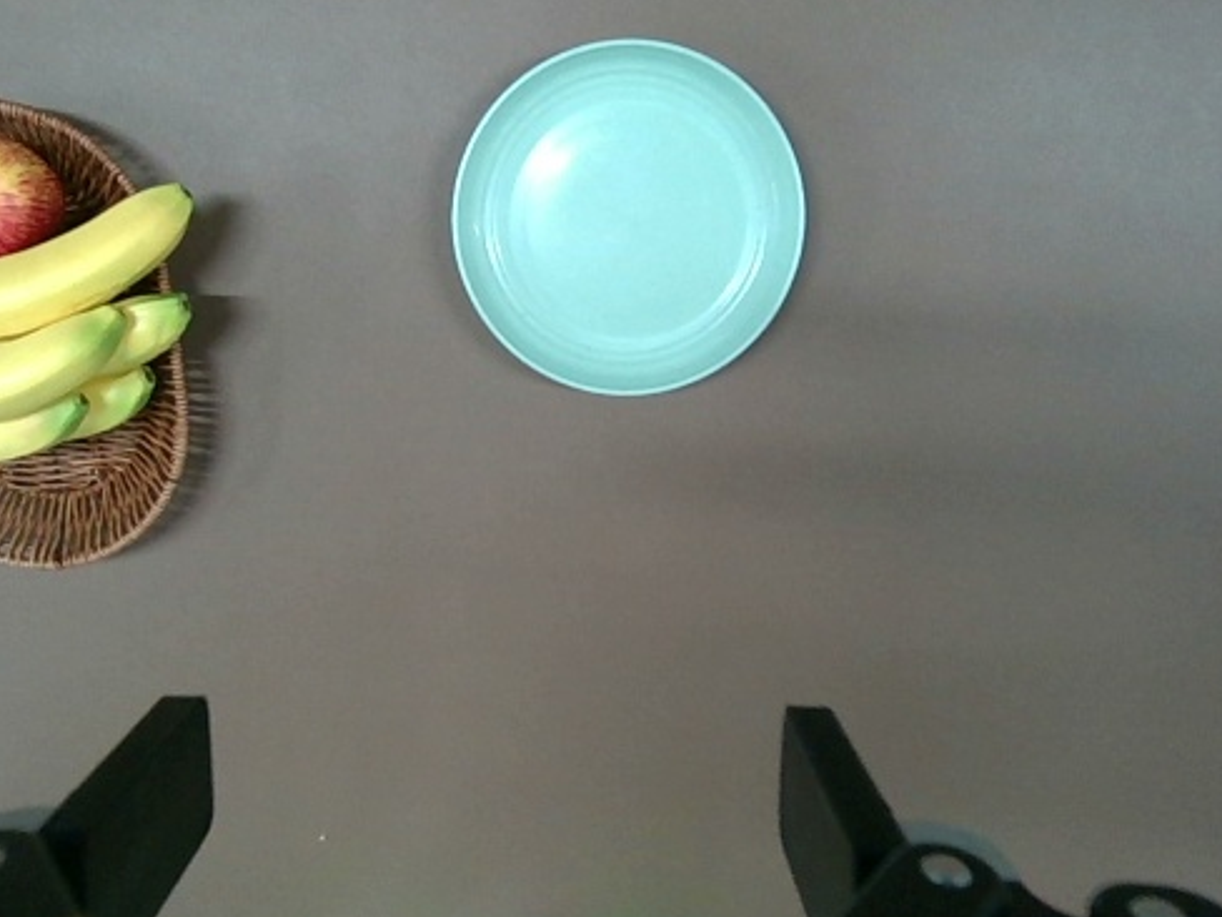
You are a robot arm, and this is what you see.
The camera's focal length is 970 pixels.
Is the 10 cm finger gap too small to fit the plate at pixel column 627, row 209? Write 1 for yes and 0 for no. 1
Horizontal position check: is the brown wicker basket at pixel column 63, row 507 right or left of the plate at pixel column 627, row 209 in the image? Left.
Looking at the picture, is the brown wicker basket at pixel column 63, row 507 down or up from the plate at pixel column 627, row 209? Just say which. Down.
